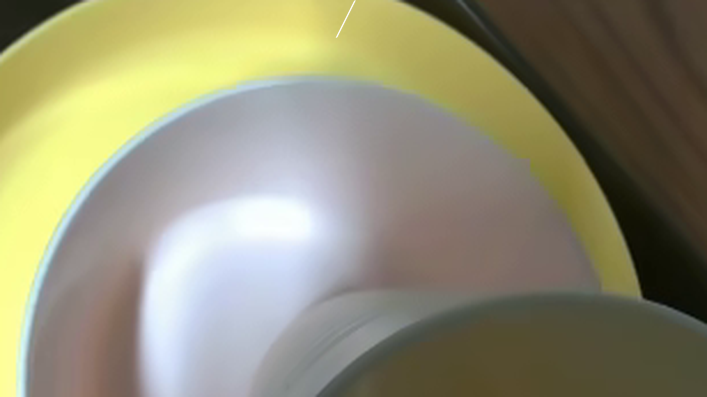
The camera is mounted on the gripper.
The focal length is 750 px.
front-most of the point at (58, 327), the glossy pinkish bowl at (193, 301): the point at (58, 327)
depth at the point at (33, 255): 6.4 inches
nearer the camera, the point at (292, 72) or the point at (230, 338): the point at (230, 338)
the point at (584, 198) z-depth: 8.2 inches
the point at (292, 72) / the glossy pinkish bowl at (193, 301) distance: 2.9 inches
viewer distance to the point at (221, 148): 5.7 inches
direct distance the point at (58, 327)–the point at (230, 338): 1.6 inches
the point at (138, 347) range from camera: 5.7 inches
